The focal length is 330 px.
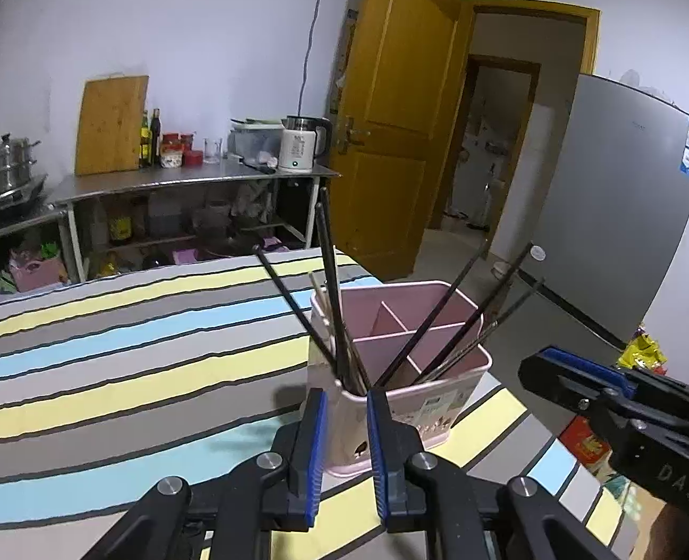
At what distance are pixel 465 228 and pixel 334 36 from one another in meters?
2.78

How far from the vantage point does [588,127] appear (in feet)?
2.42

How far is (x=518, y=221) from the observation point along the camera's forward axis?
2.68 meters

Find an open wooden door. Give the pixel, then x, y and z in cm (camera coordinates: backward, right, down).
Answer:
(397,117), at (-155.3, 27.0, -86.1)

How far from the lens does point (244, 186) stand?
1.46 m

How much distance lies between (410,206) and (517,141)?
1.51m

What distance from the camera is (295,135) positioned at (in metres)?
1.22

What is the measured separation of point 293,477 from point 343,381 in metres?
0.15

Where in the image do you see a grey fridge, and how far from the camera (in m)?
(620, 207), 0.708 m

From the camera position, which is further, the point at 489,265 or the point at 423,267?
the point at 489,265

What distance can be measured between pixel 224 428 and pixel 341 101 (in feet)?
4.75

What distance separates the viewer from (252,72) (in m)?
1.35

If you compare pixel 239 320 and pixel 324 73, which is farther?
pixel 324 73

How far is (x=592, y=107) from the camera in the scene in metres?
0.71

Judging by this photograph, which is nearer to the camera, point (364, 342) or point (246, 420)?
point (364, 342)

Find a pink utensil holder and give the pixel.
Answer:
(453, 367)

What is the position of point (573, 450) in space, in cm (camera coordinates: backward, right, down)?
(-95.5, 94.2, 67.1)

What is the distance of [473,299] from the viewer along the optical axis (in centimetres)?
216.7

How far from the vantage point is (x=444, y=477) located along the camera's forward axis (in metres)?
0.07

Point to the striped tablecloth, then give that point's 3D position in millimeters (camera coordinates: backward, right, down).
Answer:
(89,367), at (-297, -312, 96)

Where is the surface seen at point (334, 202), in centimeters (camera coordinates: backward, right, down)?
(-158.6, -5.2, -38.2)
